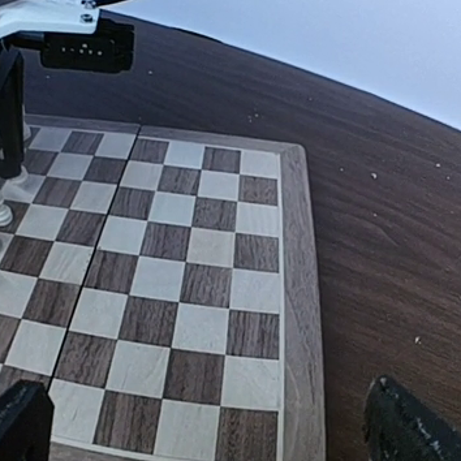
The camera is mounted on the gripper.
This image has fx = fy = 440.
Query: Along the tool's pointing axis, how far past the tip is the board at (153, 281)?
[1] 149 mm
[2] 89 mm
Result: 1
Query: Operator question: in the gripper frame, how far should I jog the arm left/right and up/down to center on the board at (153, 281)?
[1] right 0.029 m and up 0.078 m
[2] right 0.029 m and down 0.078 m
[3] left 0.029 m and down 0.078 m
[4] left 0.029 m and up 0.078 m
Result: 3
